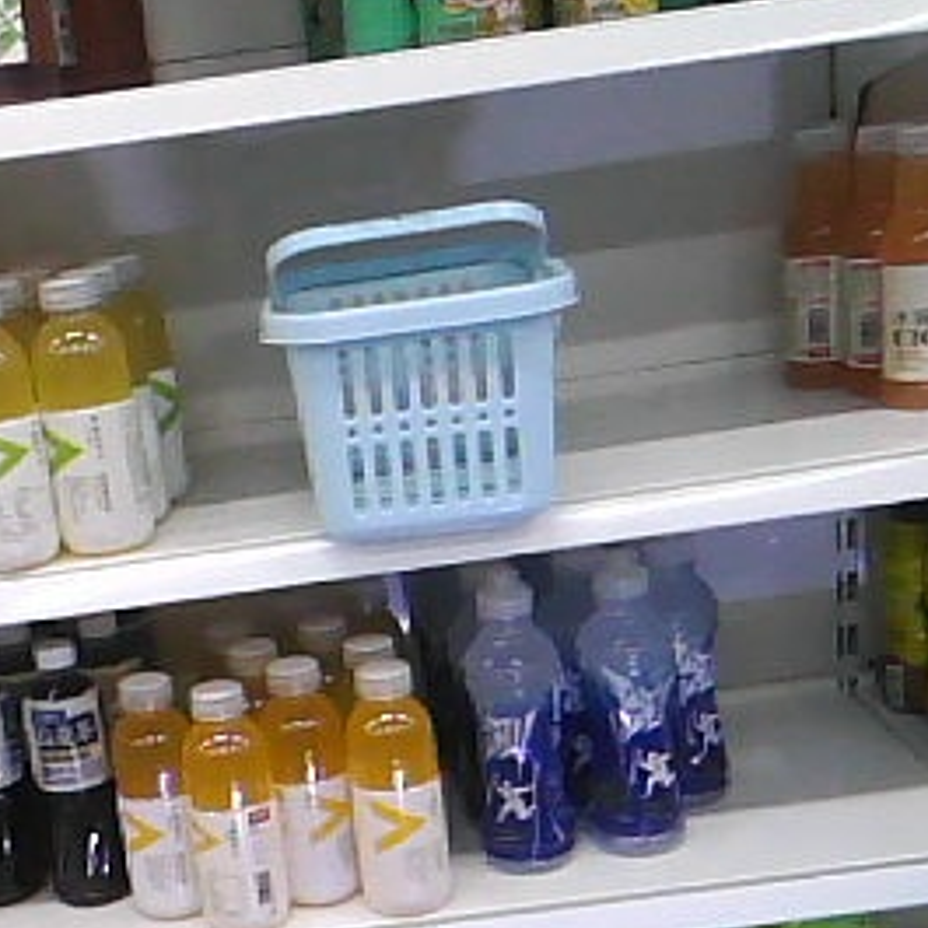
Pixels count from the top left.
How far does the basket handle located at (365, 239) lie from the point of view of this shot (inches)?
40.2 inches
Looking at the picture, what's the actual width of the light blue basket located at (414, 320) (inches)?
5.7 inches
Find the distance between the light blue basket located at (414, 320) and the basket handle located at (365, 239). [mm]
83 millimetres
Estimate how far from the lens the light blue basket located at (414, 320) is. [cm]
96.8 centimetres
